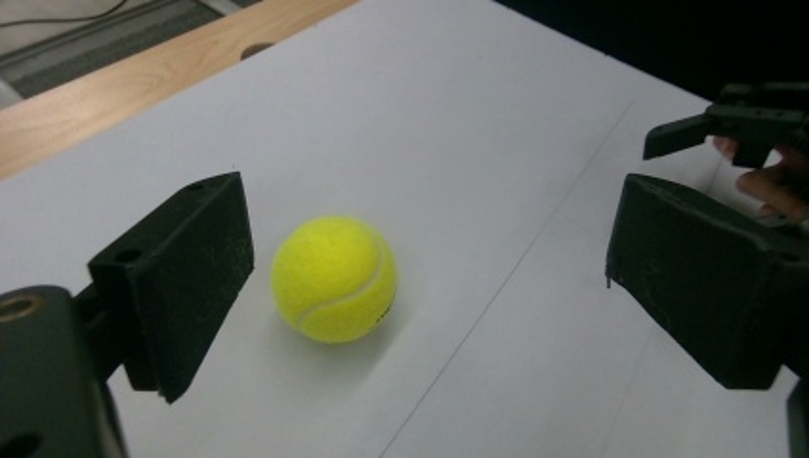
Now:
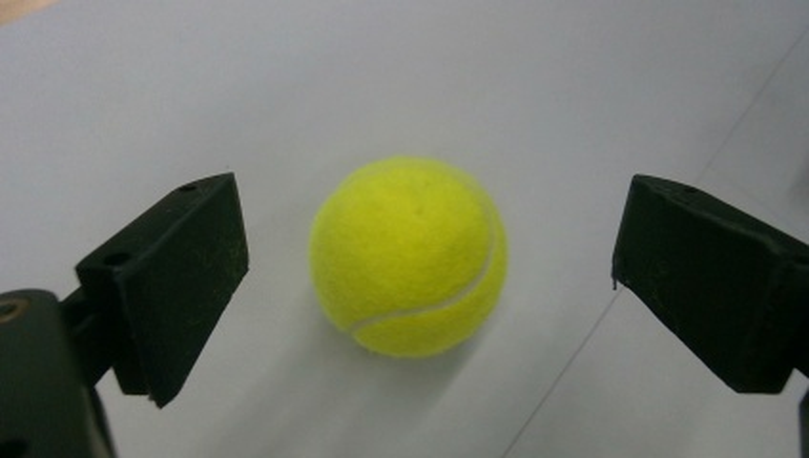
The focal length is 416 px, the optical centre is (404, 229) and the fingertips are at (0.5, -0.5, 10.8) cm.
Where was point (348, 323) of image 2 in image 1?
[295, 317]
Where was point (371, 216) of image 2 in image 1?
[304, 248]
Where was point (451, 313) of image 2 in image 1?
[356, 304]
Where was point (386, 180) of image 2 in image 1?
[314, 228]
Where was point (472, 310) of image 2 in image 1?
[369, 301]
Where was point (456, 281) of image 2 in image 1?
[356, 281]
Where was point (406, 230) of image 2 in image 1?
[325, 254]
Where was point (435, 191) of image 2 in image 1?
[342, 231]
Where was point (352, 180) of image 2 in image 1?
[295, 231]
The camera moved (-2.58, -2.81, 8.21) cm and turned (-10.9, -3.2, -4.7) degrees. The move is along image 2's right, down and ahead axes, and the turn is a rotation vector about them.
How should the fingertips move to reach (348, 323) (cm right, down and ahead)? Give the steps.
Same point in image 1: (295, 317)
Lens distortion: small
Without the rotation = (295, 317) rotated by (10.9, 3.2, 4.7) degrees = (318, 228)
Parallax in y = 228 - 323 = -95 px
Pixels from centre = 228 - 229 = -1 px
Depth = (focal length * move down - pixels from centre * move ahead) / parallax = (416 * (-2.81) - (-1) * 8.21) / (-95) = (-1168.96 - (-8.21)) / (-95) = -1160.75 / (-95) = 12.2 cm
Right of the camera = (x - centre x) * depth / focal length = (348 - 404) * 12.2 / 416 = -1.6 cm
Down from the camera = (y - centre y) * depth / focal length = (323 - 229) * 12.2 / 416 = 2.8 cm
From the fingertips = (right, down, depth) - fingertips = (-1.6, 2.8, 12.2) - (0.5, -0.5, 10.8) = (-2.1, 3.3, 1.4) cm
Would closing now pinch that exact spot? no
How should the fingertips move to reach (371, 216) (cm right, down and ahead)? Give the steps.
Same point in image 1: (304, 248)
Lens distortion: small
Without the rotation = (304, 248) rotated by (10.9, 3.2, 4.7) degrees = (329, 161)
Parallax in y = 161 - 216 = -55 px
Pixels from centre = 161 - 229 = -68 px
Depth = (focal length * move down - pixels from centre * move ahead) / parallax = (416 * (-2.81) - (-68) * 8.21) / (-55) = (-1168.96 - (-558.28)) / (-55) = -610.68 / (-55) = 11.1 cm
Right of the camera = (x - centre x) * depth / focal length = (371 - 404) * 11.1 / 416 = -0.9 cm
Down from the camera = (y - centre y) * depth / focal length = (216 - 229) * 11.1 / 416 = -0.3 cm
From the fingertips = (right, down, depth) - fingertips = (-0.9, -0.3, 11.1) - (0.5, -0.5, 10.8) = (-1.4, 0.2, 0.3) cm
Would closing now pinch that exact spot? yes
